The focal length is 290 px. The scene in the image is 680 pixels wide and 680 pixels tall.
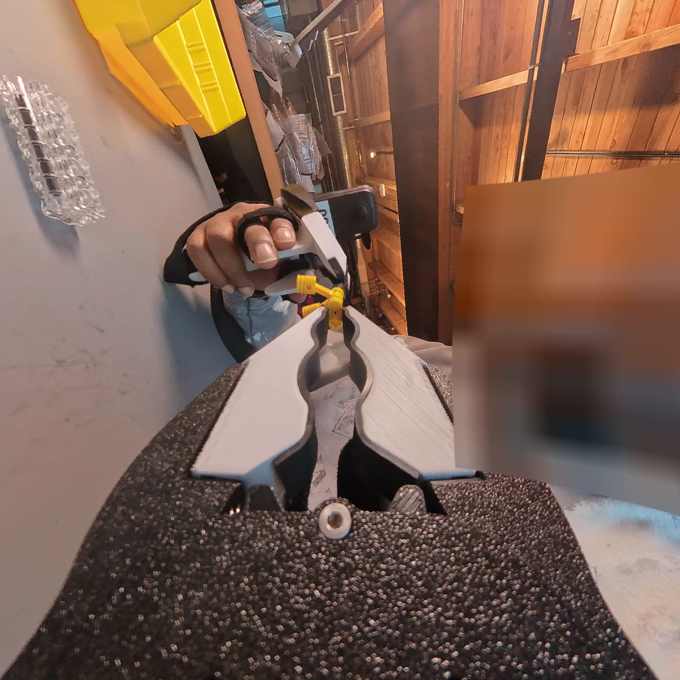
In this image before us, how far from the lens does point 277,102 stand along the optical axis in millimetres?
662

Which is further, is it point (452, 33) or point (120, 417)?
point (452, 33)

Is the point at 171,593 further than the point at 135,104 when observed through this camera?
No

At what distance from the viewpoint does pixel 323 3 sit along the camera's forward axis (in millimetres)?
4372

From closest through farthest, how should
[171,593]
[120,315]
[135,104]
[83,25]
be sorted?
[171,593] → [120,315] → [83,25] → [135,104]

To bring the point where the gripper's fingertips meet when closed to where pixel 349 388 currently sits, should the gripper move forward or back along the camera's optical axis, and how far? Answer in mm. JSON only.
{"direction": "forward", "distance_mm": 233}

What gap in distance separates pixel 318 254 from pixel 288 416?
5.56 inches

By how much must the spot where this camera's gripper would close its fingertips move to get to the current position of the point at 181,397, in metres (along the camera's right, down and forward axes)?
(-0.125, 0.060, 0.074)

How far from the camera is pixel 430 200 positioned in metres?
3.921

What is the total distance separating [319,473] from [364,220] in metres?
0.267

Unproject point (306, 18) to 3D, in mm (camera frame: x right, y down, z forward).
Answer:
(-521, -4949, 4392)

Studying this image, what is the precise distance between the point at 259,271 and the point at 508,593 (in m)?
0.248

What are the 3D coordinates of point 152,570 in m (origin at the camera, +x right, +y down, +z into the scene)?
(-0.030, 0.037, 0.046)

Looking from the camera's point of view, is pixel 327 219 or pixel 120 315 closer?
pixel 120 315

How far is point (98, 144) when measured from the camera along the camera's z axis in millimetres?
215

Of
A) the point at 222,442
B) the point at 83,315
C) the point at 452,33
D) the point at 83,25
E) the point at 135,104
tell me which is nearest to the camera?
the point at 222,442

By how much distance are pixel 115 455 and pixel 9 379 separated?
6.0cm

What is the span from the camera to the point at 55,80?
18.6 cm

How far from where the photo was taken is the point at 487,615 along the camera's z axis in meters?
0.042

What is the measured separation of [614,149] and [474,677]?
3447 mm

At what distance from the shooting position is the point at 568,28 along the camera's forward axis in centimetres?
200.6

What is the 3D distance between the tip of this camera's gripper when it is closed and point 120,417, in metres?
0.135

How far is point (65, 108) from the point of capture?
0.156m

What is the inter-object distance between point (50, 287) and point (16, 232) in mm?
26

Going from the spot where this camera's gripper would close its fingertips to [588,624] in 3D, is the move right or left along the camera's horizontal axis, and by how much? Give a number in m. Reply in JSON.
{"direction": "right", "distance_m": 0.038}

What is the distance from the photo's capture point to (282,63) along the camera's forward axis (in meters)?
0.609

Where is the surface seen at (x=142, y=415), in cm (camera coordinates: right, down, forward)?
(-12.2, 4.7, 17.6)
